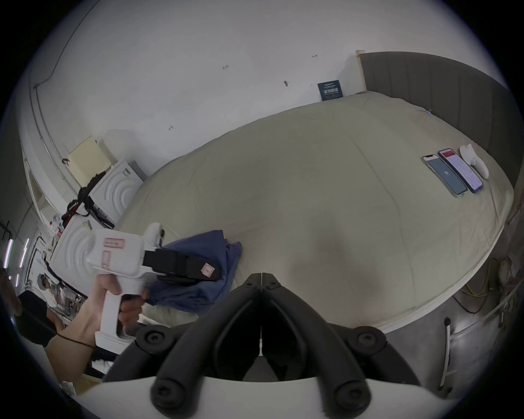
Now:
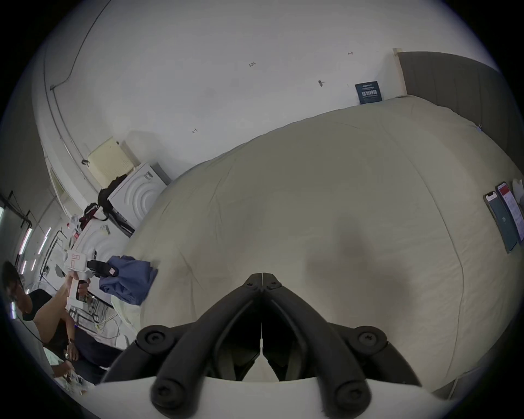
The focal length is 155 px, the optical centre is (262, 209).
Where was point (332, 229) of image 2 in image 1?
[281, 186]
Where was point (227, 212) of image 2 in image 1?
[202, 189]
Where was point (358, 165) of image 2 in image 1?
[305, 145]
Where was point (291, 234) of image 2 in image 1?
[251, 193]
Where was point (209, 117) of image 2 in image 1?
[184, 115]
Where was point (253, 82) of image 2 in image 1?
[226, 83]
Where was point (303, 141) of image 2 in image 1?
[266, 132]
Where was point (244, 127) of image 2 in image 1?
[216, 124]
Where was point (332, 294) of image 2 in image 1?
[281, 225]
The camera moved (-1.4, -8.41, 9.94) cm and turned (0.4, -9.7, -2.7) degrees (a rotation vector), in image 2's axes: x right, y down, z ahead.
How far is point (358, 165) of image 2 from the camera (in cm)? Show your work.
Same point in image 1: (305, 145)
Lens distortion: too large to triangulate
Estimated depth: about 32.4 cm
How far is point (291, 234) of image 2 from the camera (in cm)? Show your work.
Same point in image 1: (251, 193)
Lens distortion: small
Corrected for the turn = (251, 193) rotated by (-0.4, 9.7, 2.7) degrees = (278, 194)
Shift in y = 194 - 234 = -40 px
Pixels from centre = 194 - 209 = -15 px
Depth = (focal length * move down - pixels from centre * move ahead) / shift = (155 * (-8.41) - (-15) * 9.94) / (-40) = (-1303.55 - (-149.1)) / (-40) = -1154.45 / (-40) = 28.9 cm
